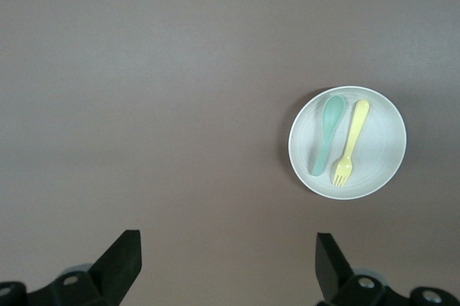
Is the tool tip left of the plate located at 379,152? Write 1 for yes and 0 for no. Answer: 1
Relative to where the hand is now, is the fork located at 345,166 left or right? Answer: right
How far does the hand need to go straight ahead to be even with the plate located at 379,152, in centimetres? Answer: 36.3 cm
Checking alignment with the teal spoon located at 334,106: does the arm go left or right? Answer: right
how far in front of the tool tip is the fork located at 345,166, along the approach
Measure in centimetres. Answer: 35.7 cm
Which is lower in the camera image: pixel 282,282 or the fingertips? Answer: pixel 282,282
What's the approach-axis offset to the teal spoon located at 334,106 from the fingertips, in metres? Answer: 0.346 m
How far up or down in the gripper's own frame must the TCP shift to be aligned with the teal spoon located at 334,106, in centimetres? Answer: up 8.4 cm
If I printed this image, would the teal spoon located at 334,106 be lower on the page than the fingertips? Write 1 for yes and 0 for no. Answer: 0
